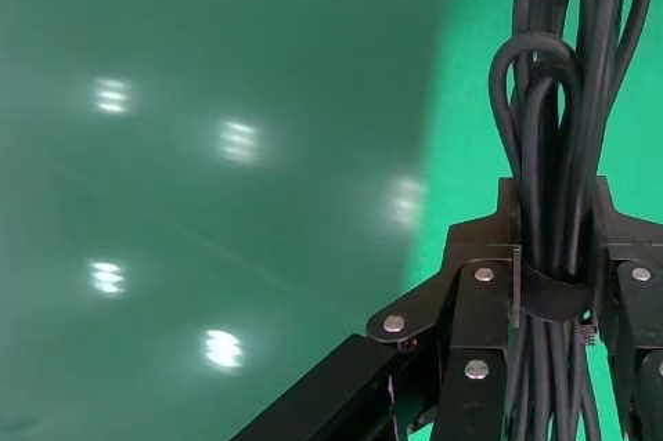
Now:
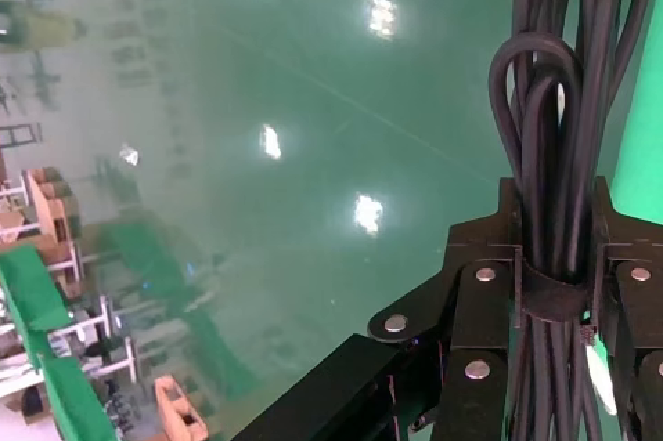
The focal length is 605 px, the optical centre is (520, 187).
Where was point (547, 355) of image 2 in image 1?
moved
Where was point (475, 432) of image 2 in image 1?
on the gripper
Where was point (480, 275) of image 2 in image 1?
on the gripper
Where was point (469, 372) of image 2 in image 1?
on the gripper
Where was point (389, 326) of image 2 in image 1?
on the gripper
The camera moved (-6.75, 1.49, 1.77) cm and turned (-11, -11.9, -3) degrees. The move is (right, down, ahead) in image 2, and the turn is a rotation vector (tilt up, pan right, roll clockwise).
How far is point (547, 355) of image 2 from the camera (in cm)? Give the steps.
Same point in image 1: it moved, so can't triangulate
Depth by eye ≈ 15.2 cm
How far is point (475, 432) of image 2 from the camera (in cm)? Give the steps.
Same point in image 1: it moves with the camera, so can't triangulate
Depth by eye ≈ 8.4 cm
